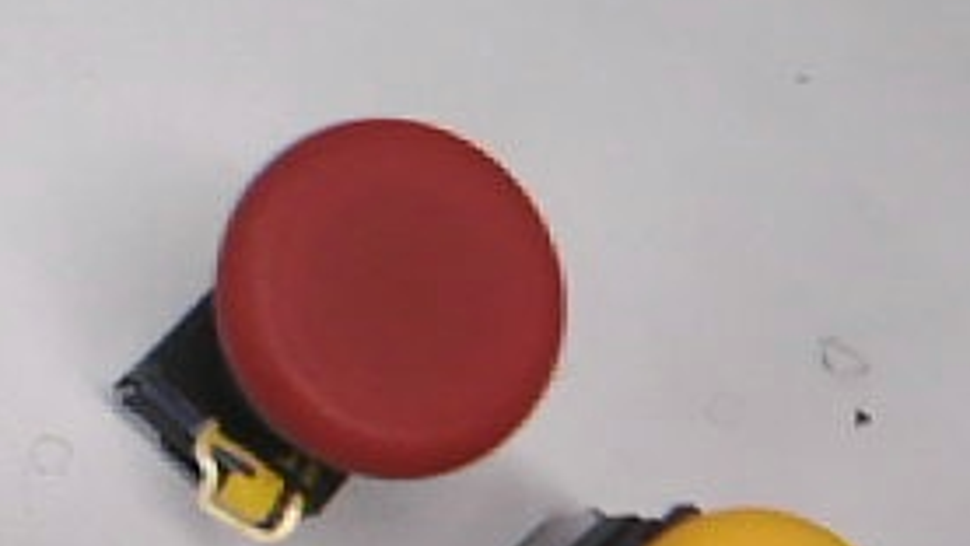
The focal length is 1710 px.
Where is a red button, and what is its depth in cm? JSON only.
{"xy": [390, 288], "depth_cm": 18.0}
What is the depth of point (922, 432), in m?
0.286
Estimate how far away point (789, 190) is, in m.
0.285
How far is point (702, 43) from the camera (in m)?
0.284
